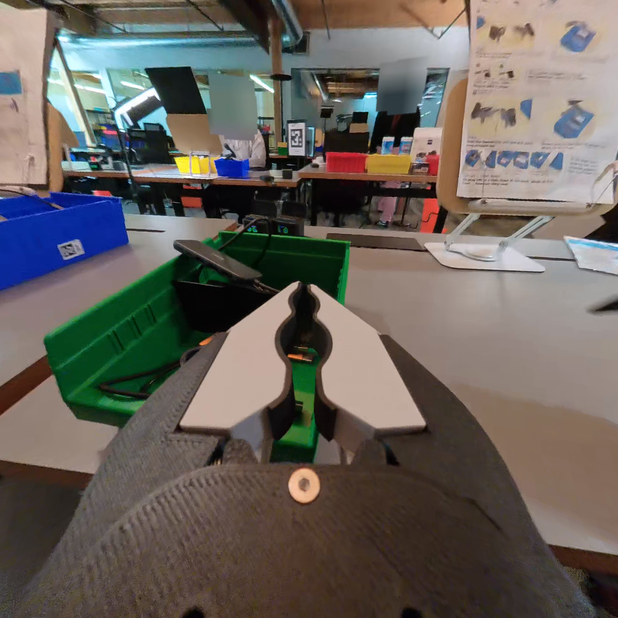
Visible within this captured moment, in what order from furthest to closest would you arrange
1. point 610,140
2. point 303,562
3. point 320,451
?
1. point 610,140
2. point 320,451
3. point 303,562

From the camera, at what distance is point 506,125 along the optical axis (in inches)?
18.51

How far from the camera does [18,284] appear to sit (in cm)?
44.8

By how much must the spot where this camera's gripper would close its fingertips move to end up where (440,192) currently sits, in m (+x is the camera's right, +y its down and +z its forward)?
(0.252, -0.208, 0.343)

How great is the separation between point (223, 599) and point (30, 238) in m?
0.639

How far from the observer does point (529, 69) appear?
0.464m

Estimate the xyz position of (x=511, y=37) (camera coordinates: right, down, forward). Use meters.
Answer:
(0.366, -0.492, 0.469)

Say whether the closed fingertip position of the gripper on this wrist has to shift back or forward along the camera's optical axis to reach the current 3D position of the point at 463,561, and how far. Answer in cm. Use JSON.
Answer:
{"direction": "back", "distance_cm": 11.1}

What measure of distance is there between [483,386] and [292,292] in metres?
0.286

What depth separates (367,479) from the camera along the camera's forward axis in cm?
5.1

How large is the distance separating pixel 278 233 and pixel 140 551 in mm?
703

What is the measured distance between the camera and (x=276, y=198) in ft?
6.261

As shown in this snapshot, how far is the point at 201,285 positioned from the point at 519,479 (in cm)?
35.4

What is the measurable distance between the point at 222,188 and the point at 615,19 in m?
1.922

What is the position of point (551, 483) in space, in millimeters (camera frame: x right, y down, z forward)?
(196, 142, 210)

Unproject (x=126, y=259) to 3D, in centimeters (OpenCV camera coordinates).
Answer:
(-39.0, -10.6, 55.5)

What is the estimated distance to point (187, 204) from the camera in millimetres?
2378

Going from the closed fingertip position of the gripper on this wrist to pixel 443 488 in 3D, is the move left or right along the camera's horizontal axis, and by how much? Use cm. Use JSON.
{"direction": "right", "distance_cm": 2.6}

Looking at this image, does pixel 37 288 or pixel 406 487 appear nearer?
pixel 406 487

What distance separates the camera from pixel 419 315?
0.414 metres

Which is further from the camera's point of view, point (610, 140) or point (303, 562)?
point (610, 140)

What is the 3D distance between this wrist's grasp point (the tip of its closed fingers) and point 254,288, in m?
0.162

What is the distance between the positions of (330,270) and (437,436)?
362 mm

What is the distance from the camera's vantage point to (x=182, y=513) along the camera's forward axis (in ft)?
0.152

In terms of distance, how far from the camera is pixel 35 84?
63.6 cm

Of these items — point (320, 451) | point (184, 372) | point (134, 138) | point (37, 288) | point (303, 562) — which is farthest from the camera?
point (134, 138)

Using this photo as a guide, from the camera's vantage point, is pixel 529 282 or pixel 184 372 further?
pixel 529 282
